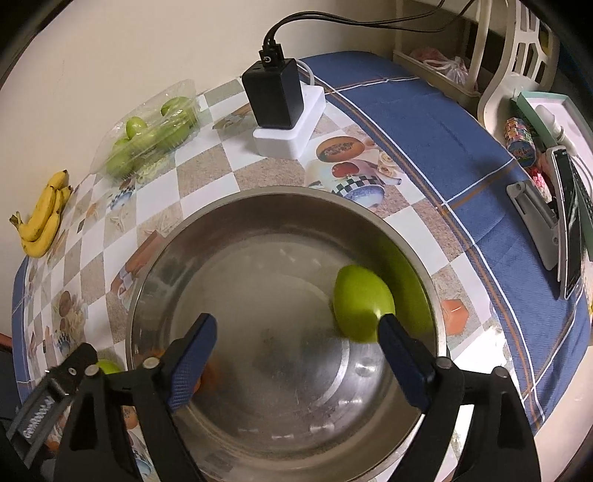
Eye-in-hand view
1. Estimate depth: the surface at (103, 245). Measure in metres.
roughly 0.223m
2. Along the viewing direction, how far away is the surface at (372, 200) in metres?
roughly 0.191m
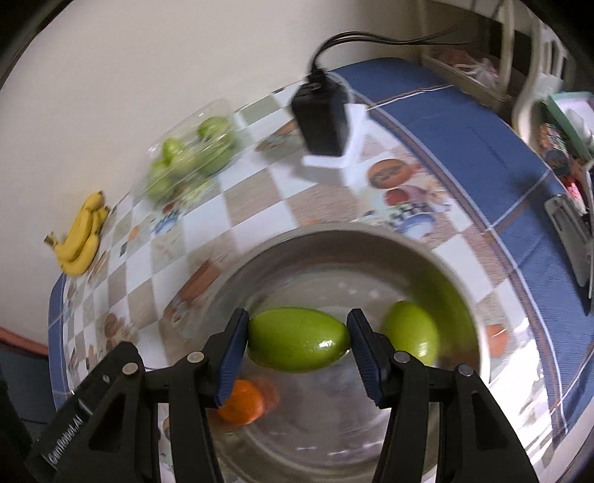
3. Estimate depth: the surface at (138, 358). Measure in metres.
roughly 0.125m
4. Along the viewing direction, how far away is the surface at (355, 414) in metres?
roughly 0.146m
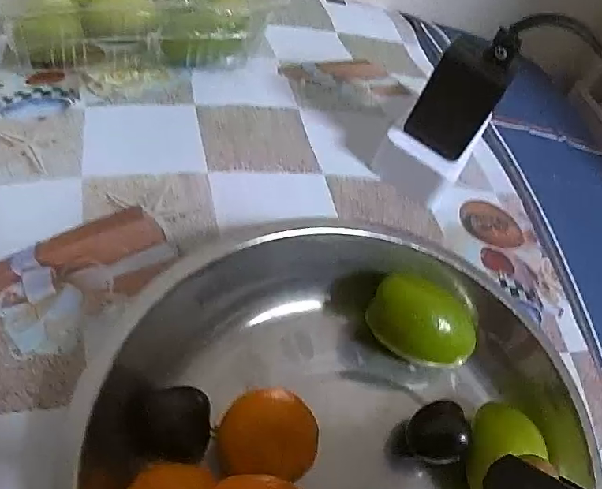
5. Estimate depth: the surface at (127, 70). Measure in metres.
roughly 0.302m
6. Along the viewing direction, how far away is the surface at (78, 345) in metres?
roughly 0.185m
